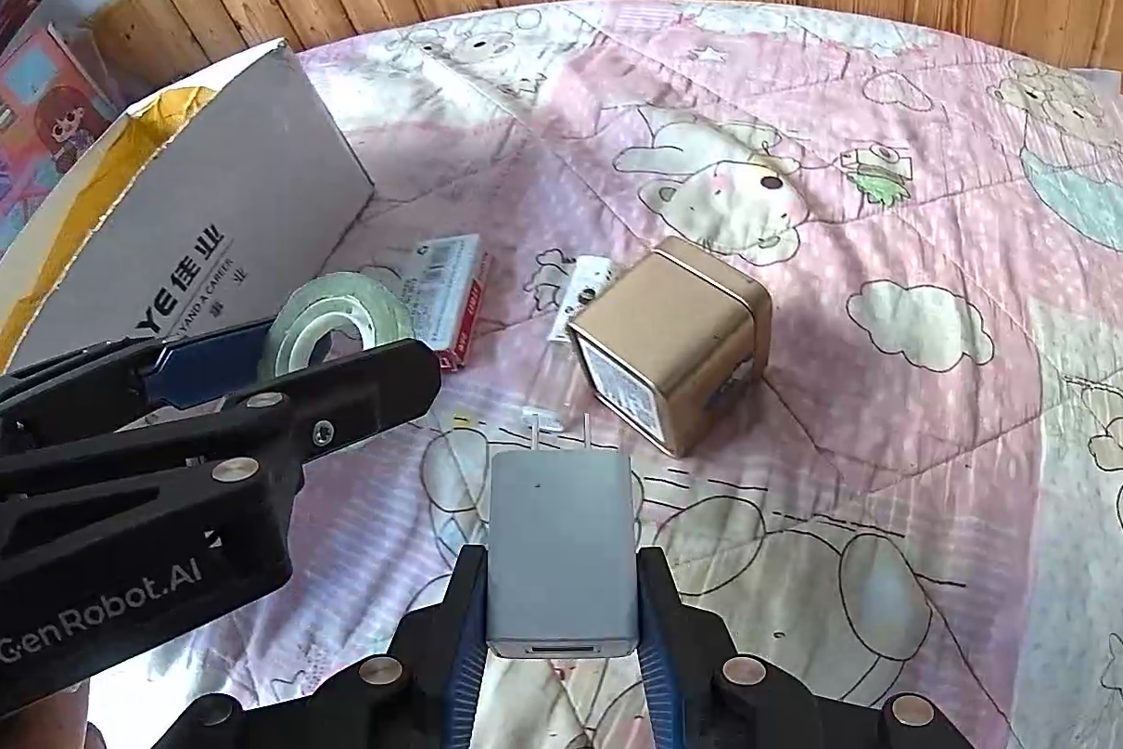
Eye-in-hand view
A sideways reach starts at the tape roll and ends at the pale grey plug charger. Which image direction is that, right or left?
right
A tight bounding box around the tape roll must grow to also include the pale grey plug charger. Which side edge has to be pushed outward, the left or right one?
right
Suppose the image is a map with north at the top. Is the pale grey plug charger north of the tape roll?
no
Trimming the picture strip by strip from its top, does the pale grey plug charger survive longer than the tape roll?
yes
